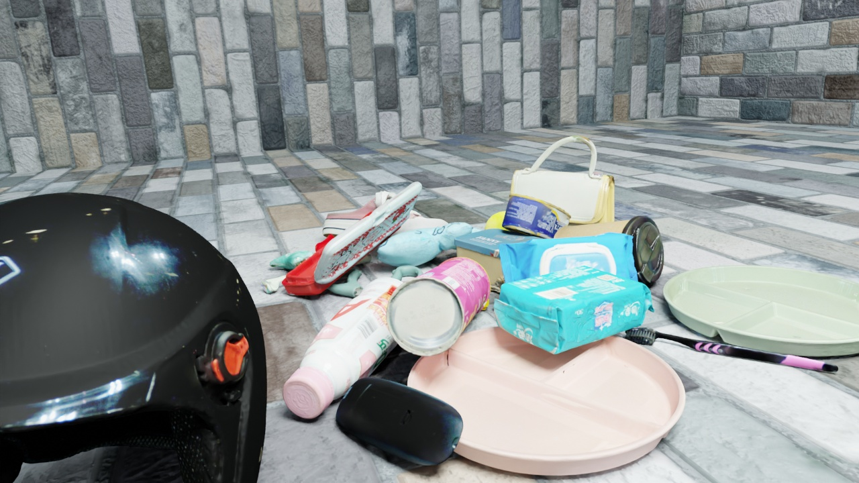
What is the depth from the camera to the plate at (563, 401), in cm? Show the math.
Edge pixels: (408, 385), (684, 404)
Physical span across the view ≈ 23.9 cm
Apparent span = √((684 − 408)² + (404 − 385)²) = 277 px
Focal length ≈ 620 px
Depth = focal length × physical span ÷ apparent span = 620 × 23.9 ÷ 277 = 53.5 cm
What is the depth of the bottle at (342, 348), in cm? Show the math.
Edge pixels: (283, 399), (401, 281)
Physical span across the view ≈ 16.3 cm
Apparent span = √((401 − 283)² + (399 − 281)²) = 167 px
Depth = focal length × physical span ÷ apparent span = 620 × 16.3 ÷ 167 = 60.5 cm
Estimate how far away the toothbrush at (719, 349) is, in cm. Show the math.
Edge pixels: (625, 332), (835, 372)
Physical span across the view ≈ 20.8 cm
Apparent span = √((835 − 625)² + (372 − 332)²) = 214 px
Depth = focal length × physical span ÷ apparent span = 620 × 20.8 ÷ 214 = 60.3 cm
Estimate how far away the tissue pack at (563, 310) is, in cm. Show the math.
Edge pixels: (500, 325), (651, 291)
Physical span across the view ≈ 15.2 cm
Apparent span = √((651 − 500)² + (325 − 291)²) = 155 px
Depth = focal length × physical span ÷ apparent span = 620 × 15.2 ÷ 155 = 60.8 cm
